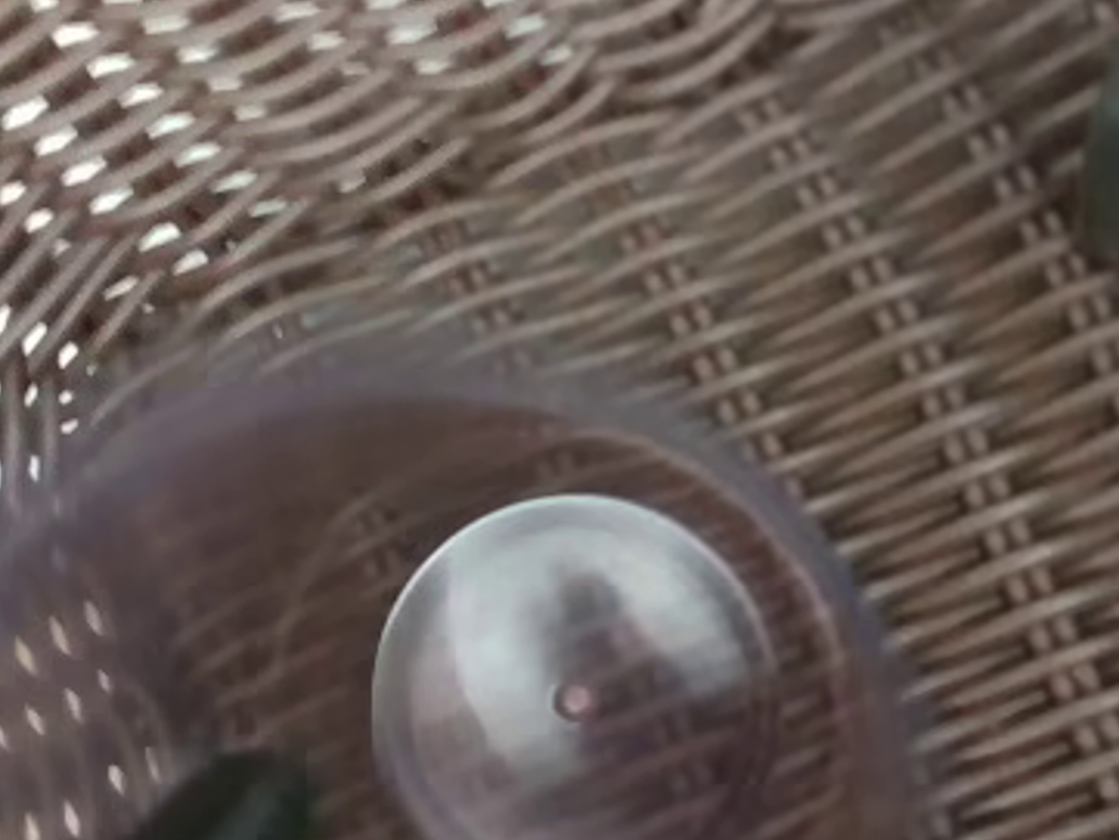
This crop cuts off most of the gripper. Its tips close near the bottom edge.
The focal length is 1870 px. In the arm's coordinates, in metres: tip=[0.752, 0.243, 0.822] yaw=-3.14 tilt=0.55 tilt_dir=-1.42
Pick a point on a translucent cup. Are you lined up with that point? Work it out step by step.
Translucent cup: at (562, 680)
Going straight down, the gripper lands at: (770, 732)
Gap right in the picture ≈ -0.024 m
Gap up in the picture ≈ 0.006 m
Picture right, in the arm's axes = (cos(yaw), sin(yaw)) = (cos(-3.14), sin(-3.14)) = (-1.000, -0.002)
Picture up, in the arm's axes = (-sin(yaw), cos(yaw)) = (0.002, -1.000)
Move = gap right · picture right + gap up · picture up = -0.024 · (-1.000, -0.002) + 0.006 · (0.002, -1.000) = (0.024, -0.006) m
Goal = tip + move = (0.752, 0.243) + (0.024, -0.006) = (0.776, 0.237) m
Distance to move = √(0.024² + (-0.006)²) = 0.025 m
Lined up (within 0.02 m)? 0.025 ≥ 0.02, so no
